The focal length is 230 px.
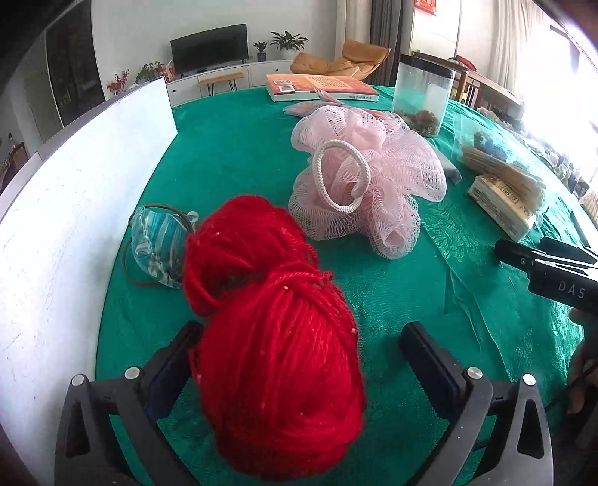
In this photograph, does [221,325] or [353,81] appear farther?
[353,81]

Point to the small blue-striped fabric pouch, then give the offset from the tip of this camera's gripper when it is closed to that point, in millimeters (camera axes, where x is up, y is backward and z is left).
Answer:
(161,243), offset (42, 23, 76)

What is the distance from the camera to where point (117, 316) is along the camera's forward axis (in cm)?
11.0

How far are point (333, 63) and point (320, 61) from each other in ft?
0.701

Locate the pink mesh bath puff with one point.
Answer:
[366,179]

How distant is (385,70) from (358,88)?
2.342m

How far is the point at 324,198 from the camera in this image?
9.7 cm

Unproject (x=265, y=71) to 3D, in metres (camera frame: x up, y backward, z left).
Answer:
(2.055, -1.922, 0.416)

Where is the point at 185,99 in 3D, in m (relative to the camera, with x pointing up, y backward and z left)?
(1.742, -1.859, 1.301)

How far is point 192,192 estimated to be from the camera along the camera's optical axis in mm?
181

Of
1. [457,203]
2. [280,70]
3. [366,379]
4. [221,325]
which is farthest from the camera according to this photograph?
[280,70]

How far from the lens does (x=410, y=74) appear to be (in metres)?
0.209

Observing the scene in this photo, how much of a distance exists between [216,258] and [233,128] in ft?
0.872

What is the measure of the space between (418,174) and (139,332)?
18.1 cm

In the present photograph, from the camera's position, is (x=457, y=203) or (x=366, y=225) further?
(x=457, y=203)

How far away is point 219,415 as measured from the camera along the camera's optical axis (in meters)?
0.052

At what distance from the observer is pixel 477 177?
0.542 ft

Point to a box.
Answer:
[75, 209]

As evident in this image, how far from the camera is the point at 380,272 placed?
0.436ft

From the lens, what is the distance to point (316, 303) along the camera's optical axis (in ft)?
0.220
